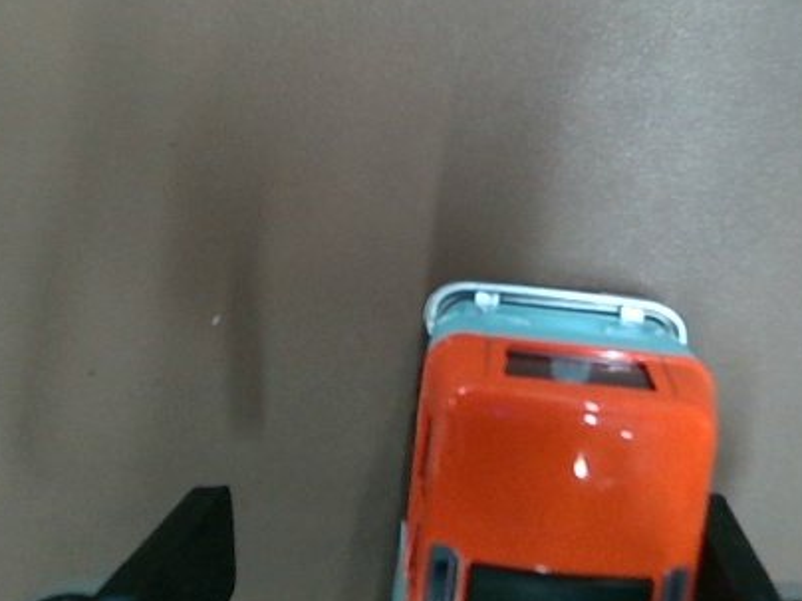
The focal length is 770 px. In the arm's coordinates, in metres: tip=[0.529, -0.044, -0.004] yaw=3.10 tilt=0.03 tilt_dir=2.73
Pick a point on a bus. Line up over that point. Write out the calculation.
Bus: pixel (556, 548)
Going straight down, the gripper lands at: (466, 512)
Offset right in the picture ≈ 0.014 m
Offset up in the picture ≈ 0.021 m (measured parallel to the ground, though from here the point appears below the landing spot)
Picture right, in the arm's axes = (cos(yaw), sin(yaw)) = (cos(3.10), sin(3.10)) = (-0.999, 0.042)
Picture up, in the arm's axes = (-sin(yaw), cos(yaw)) = (-0.042, -0.999)
Move = offset right × picture right + offset up × picture up = 0.014 × (-0.999, 0.042) + 0.021 × (-0.042, -0.999) = (-0.015, -0.020) m
Goal = tip + move = (0.529, -0.044) + (-0.015, -0.020) = (0.514, -0.064) m
Length of the move = √((-0.015)² + (-0.020)²) = 0.025 m
Lined up before the move (within 0.02 m)? 0.025 ≥ 0.02, so no
